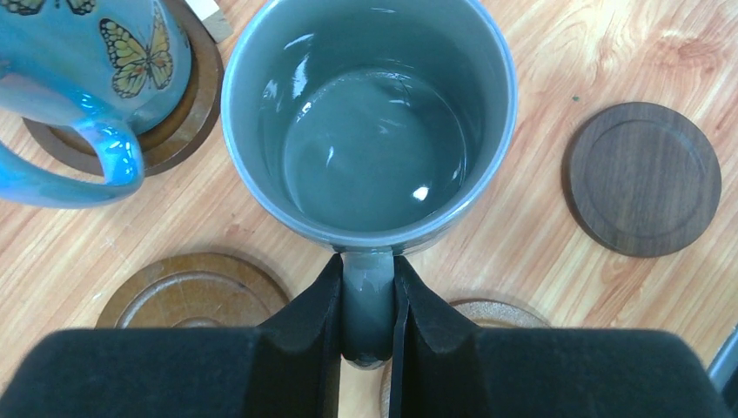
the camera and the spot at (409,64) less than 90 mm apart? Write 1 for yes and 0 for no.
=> 0
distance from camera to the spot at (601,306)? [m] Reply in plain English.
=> The camera is separated from the spot at (601,306) by 0.212 m.
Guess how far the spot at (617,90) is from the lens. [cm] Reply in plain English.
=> The camera is separated from the spot at (617,90) by 22.3 cm.
